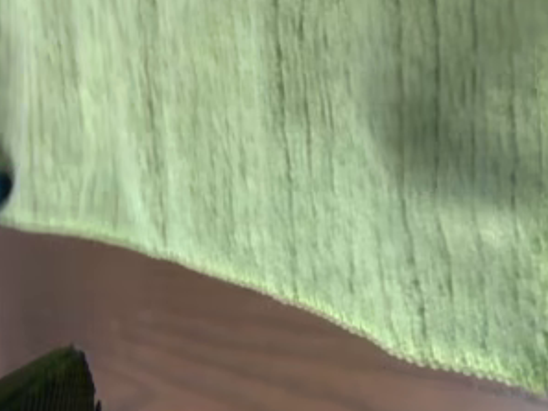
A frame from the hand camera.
So how far away from us is the point at (59, 266) in this picture?
=> The estimated depth of the point at (59, 266) from the camera is 12.9 inches.
What is the distance between the point at (528, 65) and the point at (397, 399), measured point to point?
=> The point at (397, 399) lies at a distance from the point at (528, 65) of about 3.4 inches.
From this vantage point, how far off is the point at (174, 102)?
=> The camera is separated from the point at (174, 102) by 8.0 inches.
What is the depth value of the point at (259, 275)?
=> The camera sees the point at (259, 275) at a depth of 7.1 inches.
I'd like the distance from the camera to the point at (100, 234).
=> Looking through the camera, the point at (100, 234) is about 10.7 inches away.
I'd like the distance from the camera to the point at (154, 343).
=> Relative to the camera, the point at (154, 343) sits at a depth of 9.9 inches.
Quick one: how much further out is the point at (397, 399) than the point at (528, 65)?
=> Along the optical axis, the point at (397, 399) lies beyond the point at (528, 65) by 1.7 inches.
